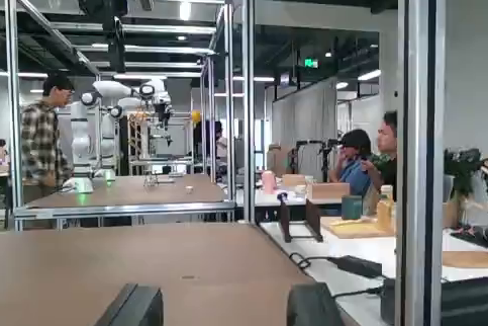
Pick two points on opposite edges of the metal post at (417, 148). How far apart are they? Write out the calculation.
Physical span ≈ 4.7 cm
Edge pixels: (399, 148), (441, 149)
Span in pixels = √((441 - 399)² + (149 - 148)²) = 42 px
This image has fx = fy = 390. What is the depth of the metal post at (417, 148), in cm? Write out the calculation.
Distance from the camera = focal length · physical span / span in pixels = 390 · 4.7 / 42 = 43.6 cm
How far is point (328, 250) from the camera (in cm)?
121.0
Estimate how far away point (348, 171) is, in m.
2.922
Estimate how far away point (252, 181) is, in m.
1.706
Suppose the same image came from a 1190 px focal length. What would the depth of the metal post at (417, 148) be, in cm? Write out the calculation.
Distance from the camera = focal length · physical span / span in pixels = 1190 · 4.7 / 42 = 133.2 cm
